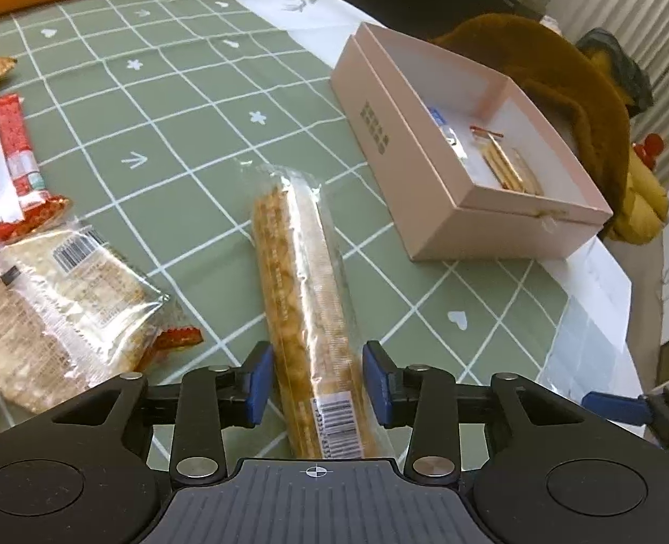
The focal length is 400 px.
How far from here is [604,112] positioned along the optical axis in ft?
1.874

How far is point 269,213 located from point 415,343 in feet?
0.355

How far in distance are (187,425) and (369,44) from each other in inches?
11.81

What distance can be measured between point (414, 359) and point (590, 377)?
0.175m

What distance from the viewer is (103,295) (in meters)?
0.139

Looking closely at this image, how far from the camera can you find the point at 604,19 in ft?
8.991

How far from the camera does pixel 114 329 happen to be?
0.136 m

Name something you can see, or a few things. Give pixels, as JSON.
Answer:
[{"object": "long clear-wrapped biscuit bar", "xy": [303, 297]}]

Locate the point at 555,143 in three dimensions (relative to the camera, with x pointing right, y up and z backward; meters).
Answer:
(0.218, 0.123, -0.338)

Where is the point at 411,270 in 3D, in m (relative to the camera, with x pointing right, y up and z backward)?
(0.047, 0.001, -0.246)

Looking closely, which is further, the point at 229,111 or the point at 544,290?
the point at 544,290

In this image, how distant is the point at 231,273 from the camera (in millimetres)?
196

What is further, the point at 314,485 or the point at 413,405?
the point at 413,405

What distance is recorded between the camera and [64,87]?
0.215 metres

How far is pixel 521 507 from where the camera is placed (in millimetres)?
50

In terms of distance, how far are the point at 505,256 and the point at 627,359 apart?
18.3 cm

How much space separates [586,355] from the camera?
0.277 metres
